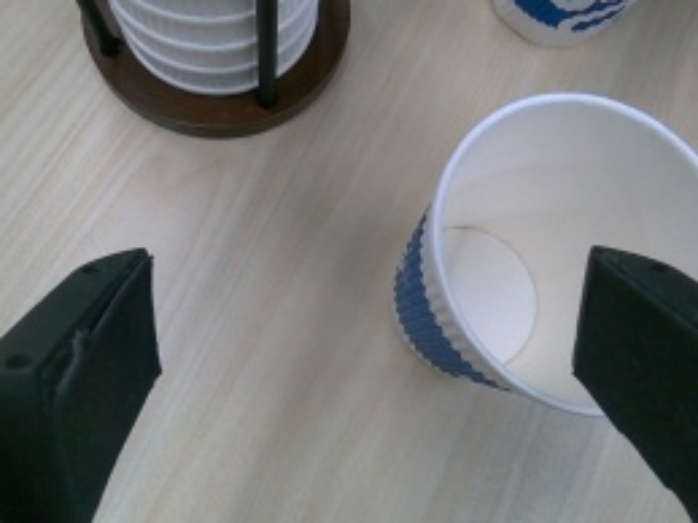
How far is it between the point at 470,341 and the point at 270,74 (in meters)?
0.12

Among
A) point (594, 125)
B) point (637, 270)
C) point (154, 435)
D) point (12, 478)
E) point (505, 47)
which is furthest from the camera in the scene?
point (505, 47)

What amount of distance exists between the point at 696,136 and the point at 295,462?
0.22m

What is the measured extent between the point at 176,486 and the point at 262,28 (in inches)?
6.10

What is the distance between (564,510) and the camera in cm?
22.1

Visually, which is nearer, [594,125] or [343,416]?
[594,125]

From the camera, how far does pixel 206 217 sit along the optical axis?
8.73 inches

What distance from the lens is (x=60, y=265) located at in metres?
0.21

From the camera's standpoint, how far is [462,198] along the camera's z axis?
20.5cm

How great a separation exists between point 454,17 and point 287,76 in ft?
0.28

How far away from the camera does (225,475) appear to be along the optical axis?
0.20 m

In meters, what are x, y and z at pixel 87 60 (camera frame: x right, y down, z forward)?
(-0.106, -0.081, 0.227)

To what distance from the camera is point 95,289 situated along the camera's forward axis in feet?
0.26

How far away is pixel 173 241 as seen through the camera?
0.22m

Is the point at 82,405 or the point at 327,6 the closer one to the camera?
the point at 82,405

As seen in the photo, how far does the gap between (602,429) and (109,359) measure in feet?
0.68

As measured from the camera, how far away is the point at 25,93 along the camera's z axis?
0.723 feet

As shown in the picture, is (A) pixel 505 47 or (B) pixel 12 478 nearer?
(B) pixel 12 478

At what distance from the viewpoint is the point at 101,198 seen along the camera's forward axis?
0.22 metres

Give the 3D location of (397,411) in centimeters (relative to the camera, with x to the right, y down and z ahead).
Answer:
(1.7, 5.5, 21.9)

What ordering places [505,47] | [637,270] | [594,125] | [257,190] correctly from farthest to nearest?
[505,47] > [257,190] > [594,125] > [637,270]

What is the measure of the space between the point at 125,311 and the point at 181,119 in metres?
0.15

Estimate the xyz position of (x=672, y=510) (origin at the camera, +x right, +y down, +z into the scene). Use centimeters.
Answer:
(12.0, 9.3, 22.7)
